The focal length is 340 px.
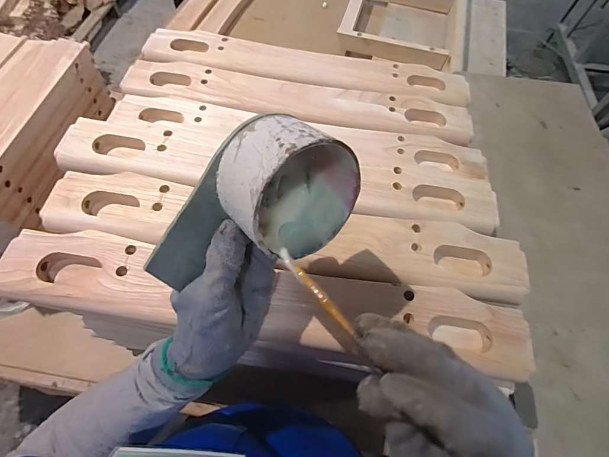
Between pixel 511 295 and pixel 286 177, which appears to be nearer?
pixel 286 177

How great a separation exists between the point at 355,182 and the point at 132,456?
0.832 feet

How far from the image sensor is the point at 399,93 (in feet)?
1.649

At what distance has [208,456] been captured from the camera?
252mm

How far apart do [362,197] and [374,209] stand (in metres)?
0.019

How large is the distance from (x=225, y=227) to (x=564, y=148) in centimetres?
71.6

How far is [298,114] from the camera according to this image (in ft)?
1.553

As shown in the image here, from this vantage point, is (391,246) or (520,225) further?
(520,225)

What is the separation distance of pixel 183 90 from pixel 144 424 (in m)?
0.413

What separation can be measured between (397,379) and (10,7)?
1956 millimetres

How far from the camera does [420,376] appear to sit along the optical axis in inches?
6.05

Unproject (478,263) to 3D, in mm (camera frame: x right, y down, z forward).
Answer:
(186, 38, 366)

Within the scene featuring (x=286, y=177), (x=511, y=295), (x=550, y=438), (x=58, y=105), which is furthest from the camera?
(x=58, y=105)

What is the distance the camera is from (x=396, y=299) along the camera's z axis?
12.74 inches

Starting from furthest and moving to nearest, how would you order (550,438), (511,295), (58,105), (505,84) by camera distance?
(505,84), (58,105), (550,438), (511,295)

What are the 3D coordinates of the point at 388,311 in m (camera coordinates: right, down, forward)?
(0.078, 0.077, 0.319)

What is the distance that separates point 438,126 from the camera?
1.567 ft

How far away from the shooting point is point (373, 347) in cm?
16.4

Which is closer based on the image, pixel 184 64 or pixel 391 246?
pixel 391 246

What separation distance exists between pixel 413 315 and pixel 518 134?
56.5 centimetres

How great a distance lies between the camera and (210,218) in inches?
8.95

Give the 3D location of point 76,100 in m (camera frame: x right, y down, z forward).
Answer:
(-0.338, -0.189, 0.509)

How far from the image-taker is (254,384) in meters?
0.527
